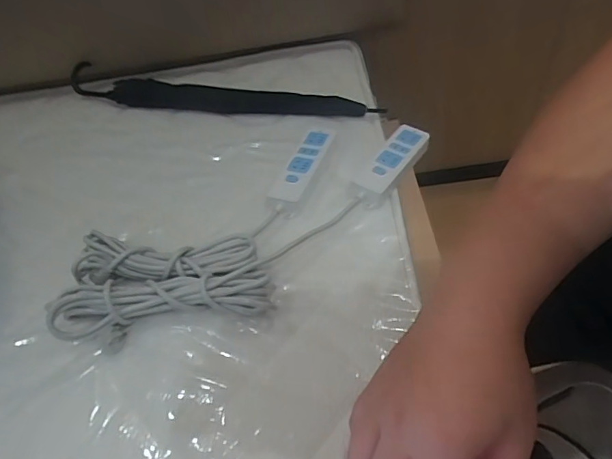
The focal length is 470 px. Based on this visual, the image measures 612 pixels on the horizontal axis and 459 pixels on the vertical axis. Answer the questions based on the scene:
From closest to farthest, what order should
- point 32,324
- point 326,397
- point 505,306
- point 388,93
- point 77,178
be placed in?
point 505,306 → point 326,397 → point 32,324 → point 77,178 → point 388,93

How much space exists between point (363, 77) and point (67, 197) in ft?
1.864

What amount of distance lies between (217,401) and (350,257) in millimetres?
244

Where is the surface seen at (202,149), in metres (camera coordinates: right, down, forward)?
(-0.178, -0.138, 0.802)

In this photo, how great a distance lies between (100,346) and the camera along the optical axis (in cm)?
56.5

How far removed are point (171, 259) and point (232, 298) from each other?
10.9 cm

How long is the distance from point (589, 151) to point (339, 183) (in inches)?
17.76

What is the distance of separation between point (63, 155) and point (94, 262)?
0.294 meters

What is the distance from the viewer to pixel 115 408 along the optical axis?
51.8 cm

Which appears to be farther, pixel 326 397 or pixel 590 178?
pixel 326 397

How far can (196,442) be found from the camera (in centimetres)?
48.2

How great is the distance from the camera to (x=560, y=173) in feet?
0.918

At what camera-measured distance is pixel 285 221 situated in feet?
2.193

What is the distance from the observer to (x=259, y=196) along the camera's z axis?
26.98 inches

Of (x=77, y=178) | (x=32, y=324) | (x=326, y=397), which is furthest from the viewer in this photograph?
(x=77, y=178)

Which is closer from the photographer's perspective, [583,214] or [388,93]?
[583,214]

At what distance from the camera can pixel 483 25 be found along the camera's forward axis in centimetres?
109.8

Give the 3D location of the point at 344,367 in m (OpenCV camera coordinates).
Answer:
(0.044, 0.159, 0.537)

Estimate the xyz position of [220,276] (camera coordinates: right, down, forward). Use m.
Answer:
(-0.106, 0.058, 0.580)

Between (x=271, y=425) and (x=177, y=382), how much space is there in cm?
11.9

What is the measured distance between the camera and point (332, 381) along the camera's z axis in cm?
52.8

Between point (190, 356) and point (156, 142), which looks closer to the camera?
point (190, 356)

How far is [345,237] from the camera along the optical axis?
64.0cm
